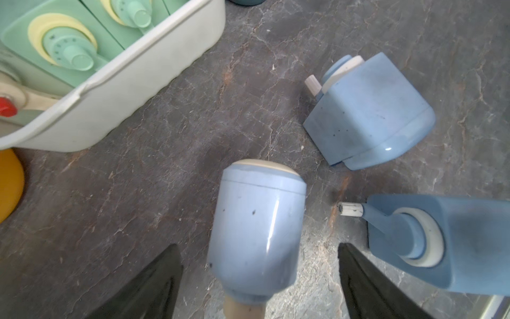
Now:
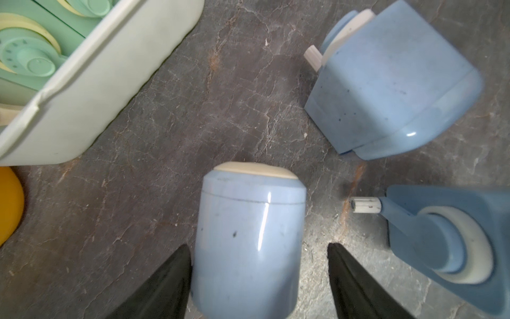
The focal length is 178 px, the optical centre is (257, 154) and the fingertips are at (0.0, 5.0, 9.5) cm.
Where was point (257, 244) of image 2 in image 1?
[271, 221]
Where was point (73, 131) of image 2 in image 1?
[95, 122]
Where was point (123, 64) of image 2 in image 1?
[153, 69]
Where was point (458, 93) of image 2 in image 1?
[420, 122]
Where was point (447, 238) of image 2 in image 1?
[413, 230]
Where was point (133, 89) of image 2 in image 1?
[154, 91]
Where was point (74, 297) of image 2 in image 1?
[64, 289]
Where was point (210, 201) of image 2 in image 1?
[233, 186]
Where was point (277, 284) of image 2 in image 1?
[285, 254]
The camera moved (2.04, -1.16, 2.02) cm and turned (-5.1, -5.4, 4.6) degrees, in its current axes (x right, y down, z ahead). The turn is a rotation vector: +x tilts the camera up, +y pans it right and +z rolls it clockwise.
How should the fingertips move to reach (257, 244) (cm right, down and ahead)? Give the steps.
Match in image 1: (271, 221)
Lens distortion: small
Corrected for the turn = (271, 221) rotated by (5.1, 5.4, -4.6) degrees = (292, 202)
Disparity in y = 202 - 244 = -42 px
Pixels from centre = 202 - 154 = 48 px
Depth = (focal length * move down - pixels from centre * move ahead) / disparity = (178 * (-1.16) - 48 * 2.02) / (-42) = (-206.48 - 96.96) / (-42) = -303.44 / (-42) = 7.2 cm
Right of the camera ≈ 0.0 cm
Down from the camera ≈ 3.4 cm
Offset = (right, down, depth) - fingertips = (0.0, 3.4, 7.2) - (0.0, 5.0, 9.5) = (0.0, -1.6, -2.3) cm
Between the fingers? no
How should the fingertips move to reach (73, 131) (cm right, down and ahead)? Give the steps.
Match in image 1: (95, 122)
Lens distortion: small
Corrected for the turn = (95, 122) rotated by (5.1, 5.4, -4.6) degrees = (119, 120)
Disparity in x = 119 - 73 = 46 px
Pixels from centre = 119 - 257 = -138 px
Depth = (focal length * move right - pixels from centre * move ahead) / disparity = (178 * 2.04 - (-138) * 2.02) / 46 = (363.12 - (-278.76)) / 46 = 641.88 / 46 = 14.0 cm
Right of the camera = (x - centre x) * depth / focal length = (73 - 257) * 14.0 / 178 = -14.5 cm
Down from the camera = (y - centre y) * depth / focal length = (131 - 154) * 14.0 / 178 = -1.8 cm
Offset = (right, down, depth) - fingertips = (-14.5, -1.8, 14.0) - (0.0, 5.0, 9.5) = (-14.5, -6.8, 4.5) cm
Between the fingers? no
